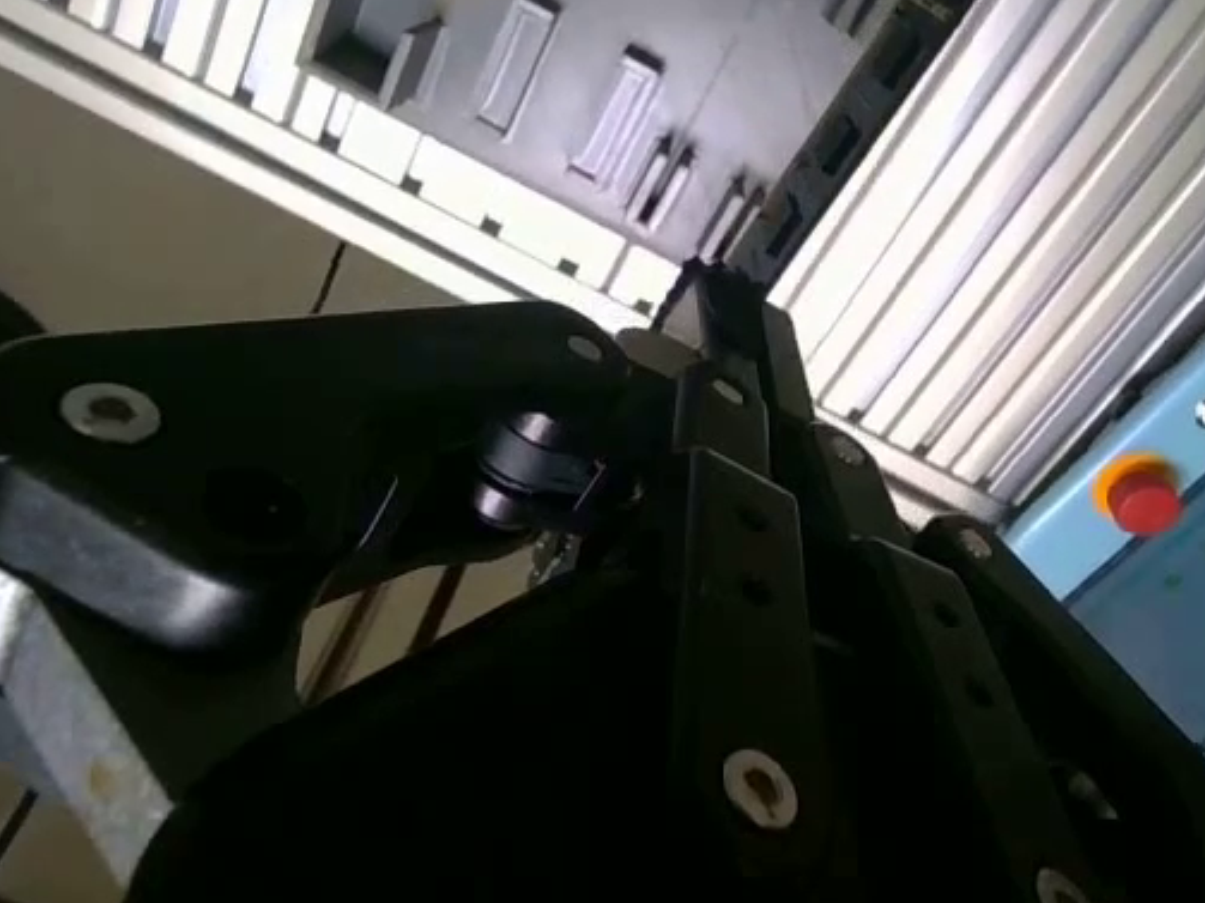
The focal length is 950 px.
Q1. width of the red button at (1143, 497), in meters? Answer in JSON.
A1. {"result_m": 0.030}

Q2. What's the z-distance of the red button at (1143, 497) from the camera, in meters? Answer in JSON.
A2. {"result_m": 0.416}

